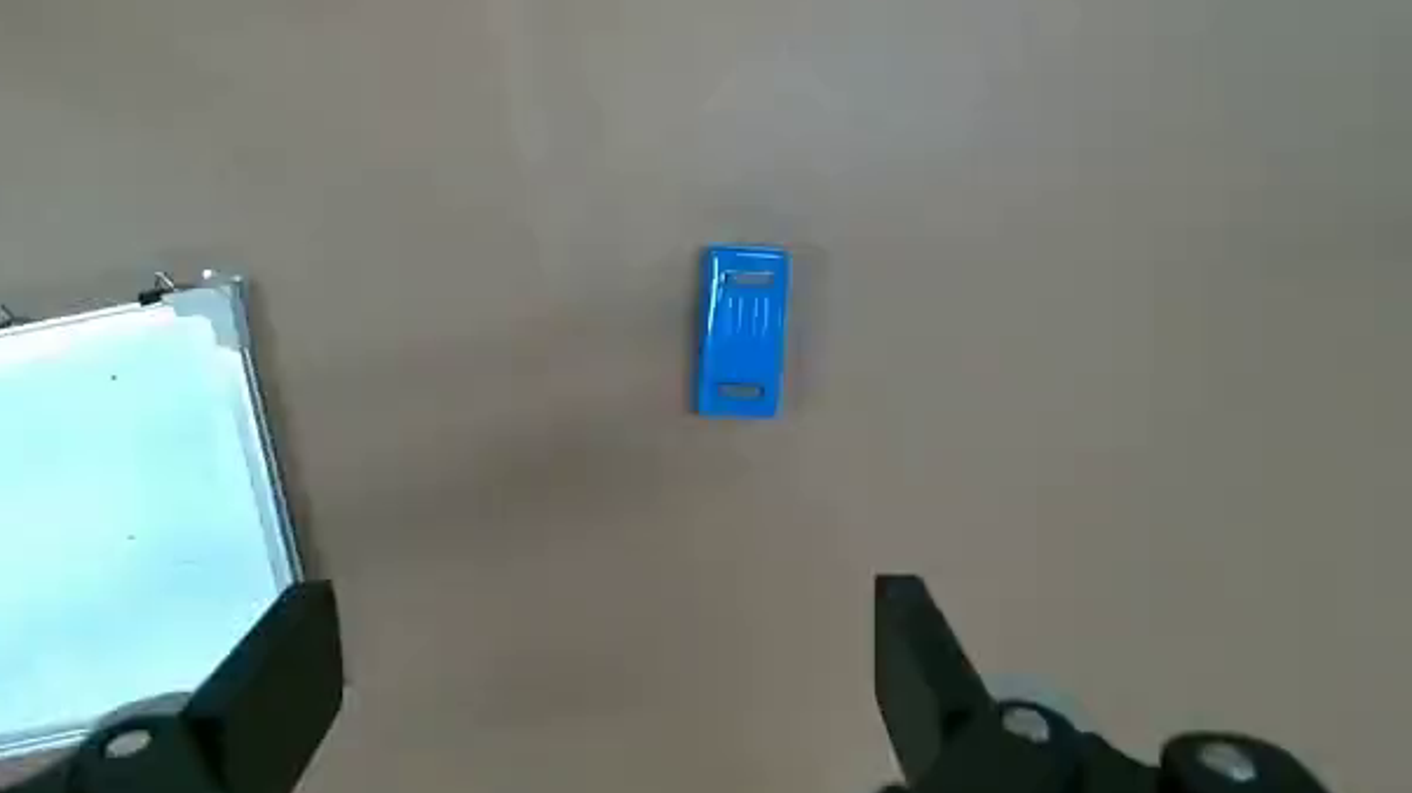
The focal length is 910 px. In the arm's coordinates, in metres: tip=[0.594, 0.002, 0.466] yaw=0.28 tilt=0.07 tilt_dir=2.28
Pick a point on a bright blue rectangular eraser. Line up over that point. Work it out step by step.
Bright blue rectangular eraser: at (747, 278)
Going straight down, the gripper lands at: (672, 307)
Error right in the picture ≈ 0.047 m
Error up in the picture ≈ 0.023 m
Picture right, in the arm's axes = (cos(yaw), sin(yaw)) = (cos(0.28), sin(0.28)) = (0.961, 0.276)
Picture up, in the arm's axes = (-sin(yaw), cos(yaw)) = (-0.276, 0.961)
Move = error right × picture right + error up × picture up = 0.047 × (0.961, 0.276) + 0.023 × (-0.276, 0.961) = (0.039, 0.035) m
New position = tip + move = (0.594, 0.002) + (0.039, 0.035) = (0.633, 0.037) m
Length of the move = √(0.039² + 0.035²) = 0.052 m
Lined up before the move (within 0.02 m)? 0.052 ≥ 0.02, so no
